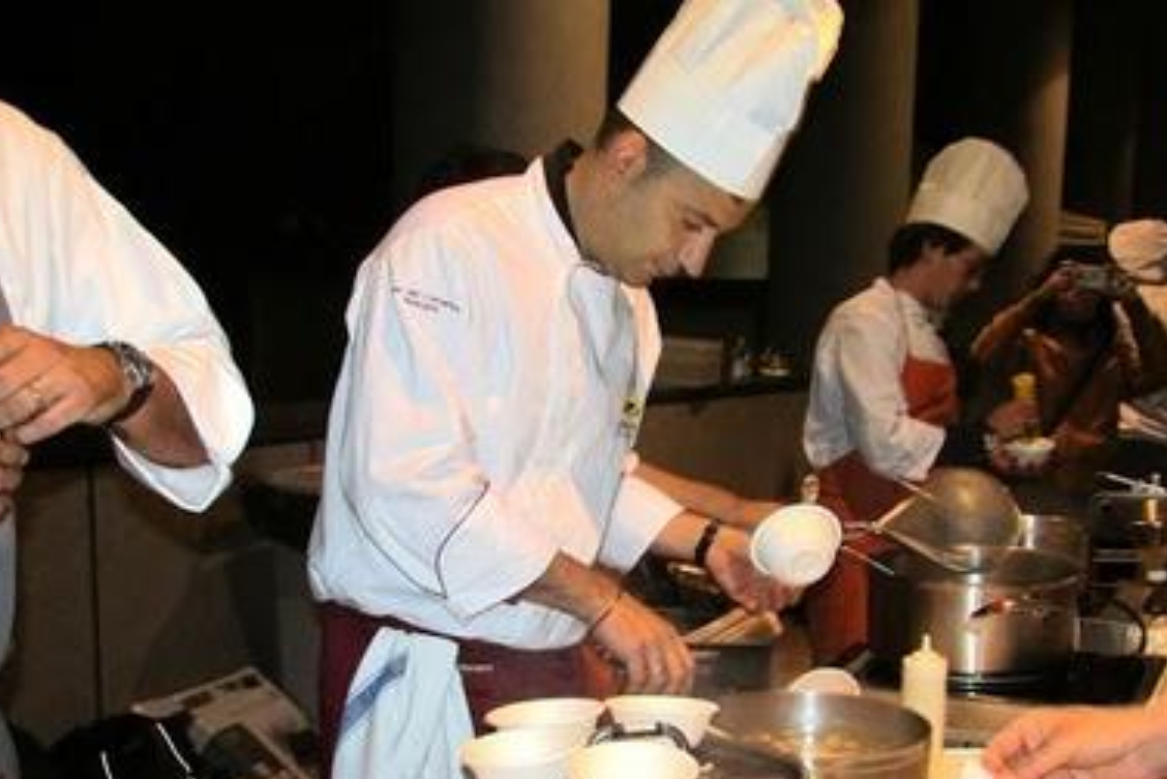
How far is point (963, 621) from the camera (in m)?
2.02
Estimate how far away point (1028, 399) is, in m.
4.25
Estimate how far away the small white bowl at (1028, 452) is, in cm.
369.3
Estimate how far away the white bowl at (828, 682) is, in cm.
182.3
